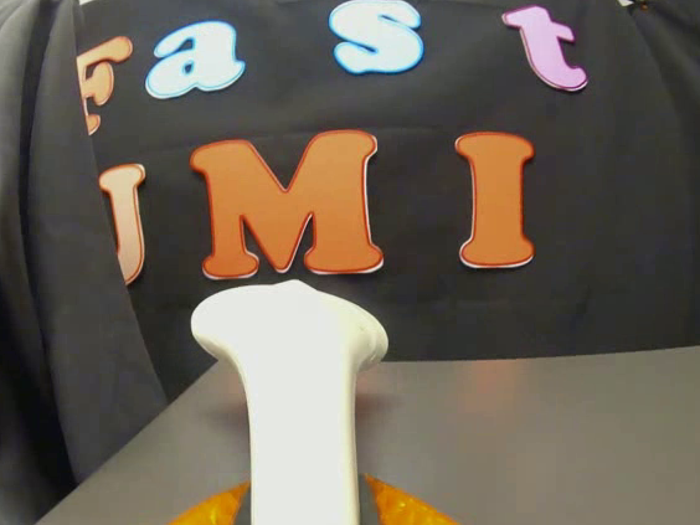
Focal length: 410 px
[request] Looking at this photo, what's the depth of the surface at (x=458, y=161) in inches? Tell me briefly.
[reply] Roughly 32.8 inches from the viewpoint.
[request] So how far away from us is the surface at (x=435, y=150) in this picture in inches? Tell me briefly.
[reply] 32.8 inches or so.
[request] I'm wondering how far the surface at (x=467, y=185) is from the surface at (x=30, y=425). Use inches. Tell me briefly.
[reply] Just about 33.8 inches.
